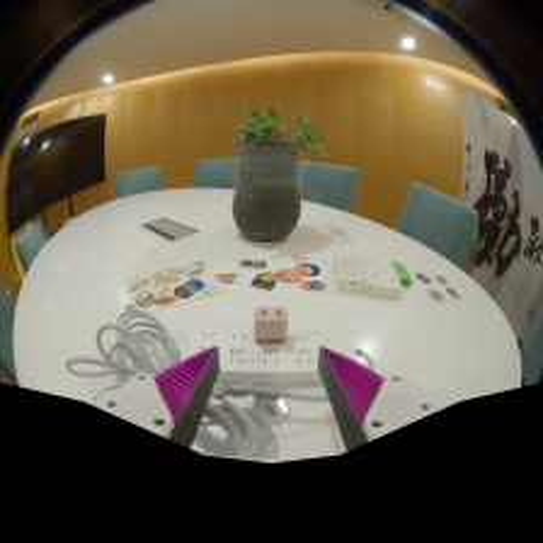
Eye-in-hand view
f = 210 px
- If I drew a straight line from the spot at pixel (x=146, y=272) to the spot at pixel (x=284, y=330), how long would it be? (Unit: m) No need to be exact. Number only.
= 0.38
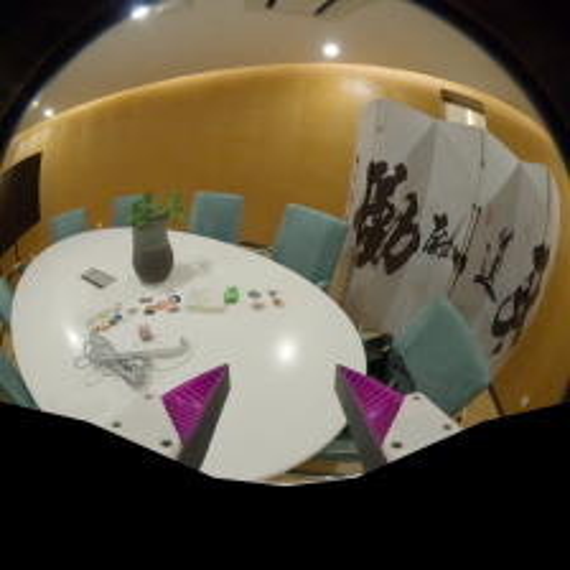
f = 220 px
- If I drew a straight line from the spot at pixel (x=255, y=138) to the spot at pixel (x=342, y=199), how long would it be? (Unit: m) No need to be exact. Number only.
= 1.33
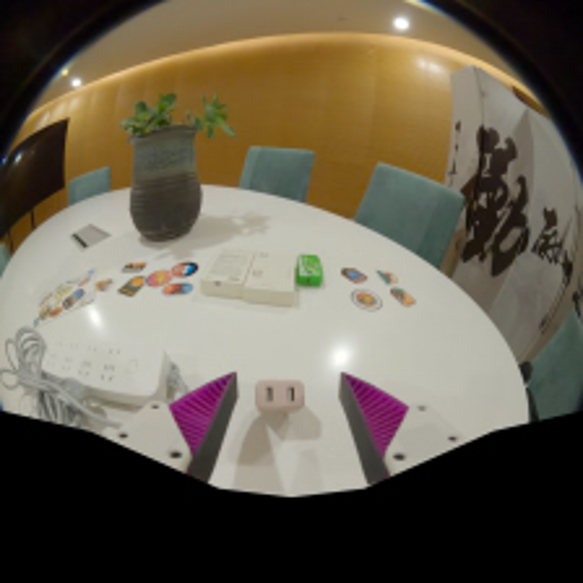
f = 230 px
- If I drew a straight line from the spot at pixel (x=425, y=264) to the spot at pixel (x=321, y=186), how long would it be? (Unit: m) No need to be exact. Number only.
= 2.06
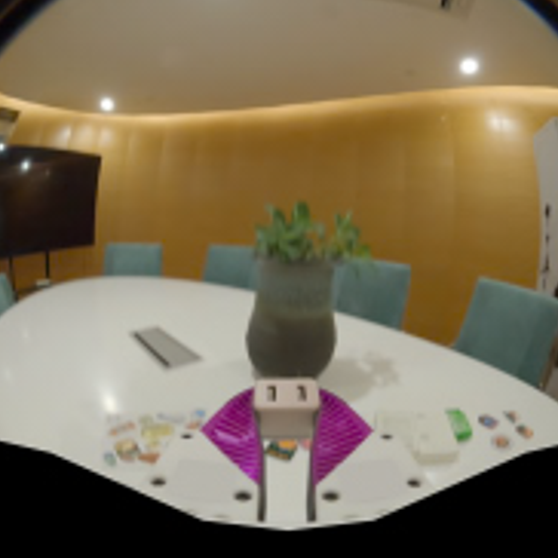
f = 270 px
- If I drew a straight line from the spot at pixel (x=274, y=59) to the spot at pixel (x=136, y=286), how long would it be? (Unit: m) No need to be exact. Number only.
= 2.15
